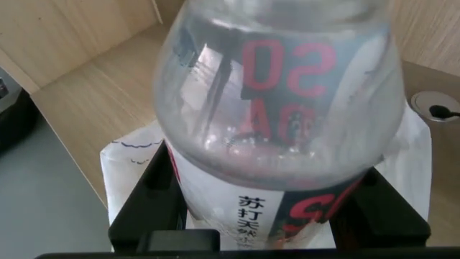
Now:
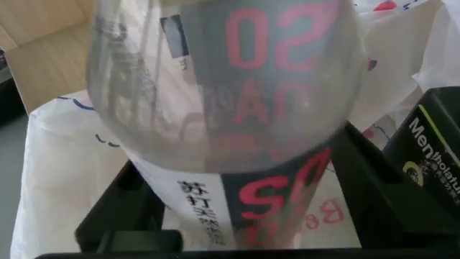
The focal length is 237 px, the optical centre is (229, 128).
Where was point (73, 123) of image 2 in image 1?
[122, 155]
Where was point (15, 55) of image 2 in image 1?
[40, 97]
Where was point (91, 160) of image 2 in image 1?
[132, 173]
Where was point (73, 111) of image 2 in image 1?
[121, 149]
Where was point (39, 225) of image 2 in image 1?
[119, 204]
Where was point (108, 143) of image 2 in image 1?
[139, 163]
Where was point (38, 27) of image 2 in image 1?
[54, 72]
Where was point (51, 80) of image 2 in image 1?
[74, 116]
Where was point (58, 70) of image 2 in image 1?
[77, 107]
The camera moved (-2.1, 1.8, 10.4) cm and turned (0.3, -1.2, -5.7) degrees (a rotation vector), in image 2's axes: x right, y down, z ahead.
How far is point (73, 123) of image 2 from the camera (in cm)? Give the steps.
Match in image 1: (122, 155)
Lens distortion: small
Without the rotation = (122, 155) rotated by (-0.3, 1.2, 5.7) degrees = (126, 146)
Shift in x = 126 - 73 = 53 px
Pixels from centre = 126 - 229 = -103 px
Depth = (focal length × move right - pixels from centre × move ahead) / shift = (237 × (-2.1) - (-103) × 10.4) / 53 = (-497.7 - (-1071.2)) / 53 = 573.5 / 53 = 10.8 cm
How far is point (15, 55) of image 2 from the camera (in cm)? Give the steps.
Match in image 1: (40, 97)
Lens distortion: small
Without the rotation = (40, 97) rotated by (-0.3, 1.2, 5.7) degrees = (52, 81)
Shift in x = 52 - 15 = 37 px
Pixels from centre = 52 - 229 = -177 px
Depth = (focal length × move right - pixels from centre × move ahead) / shift = (237 × (-2.1) - (-177) × 10.4) / 37 = (-497.7 - (-1840.8)) / 37 = 1343.1 / 37 = 36.3 cm
